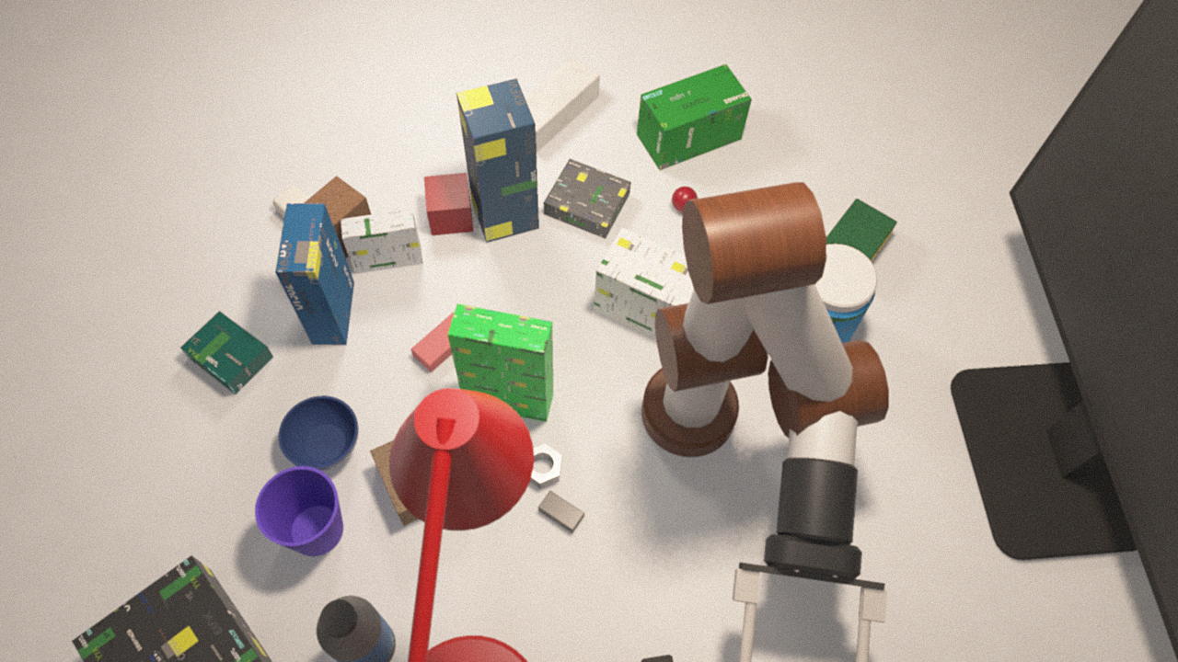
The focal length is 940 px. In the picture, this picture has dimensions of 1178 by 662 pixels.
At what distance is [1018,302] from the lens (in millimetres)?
1136

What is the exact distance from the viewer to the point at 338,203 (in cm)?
109.1

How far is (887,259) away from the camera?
115.9cm

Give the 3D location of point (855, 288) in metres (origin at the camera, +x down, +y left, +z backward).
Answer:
(-0.046, -0.284, -1.005)

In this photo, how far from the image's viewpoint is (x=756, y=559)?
38.59 inches

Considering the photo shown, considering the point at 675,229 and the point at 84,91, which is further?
the point at 84,91

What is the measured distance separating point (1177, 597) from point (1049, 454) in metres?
0.226

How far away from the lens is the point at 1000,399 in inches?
41.85

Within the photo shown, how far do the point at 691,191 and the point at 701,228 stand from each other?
486 mm

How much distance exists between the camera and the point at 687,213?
719 mm

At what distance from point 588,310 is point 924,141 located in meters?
0.518

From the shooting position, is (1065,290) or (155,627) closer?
(155,627)

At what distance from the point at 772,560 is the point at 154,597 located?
0.578m

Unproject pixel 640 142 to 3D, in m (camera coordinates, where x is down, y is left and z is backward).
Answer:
(-0.247, -0.068, -1.235)

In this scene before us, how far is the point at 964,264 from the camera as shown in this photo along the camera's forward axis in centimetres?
115.9

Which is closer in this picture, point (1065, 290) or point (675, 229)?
point (1065, 290)

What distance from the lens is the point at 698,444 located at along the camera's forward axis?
100.2 centimetres
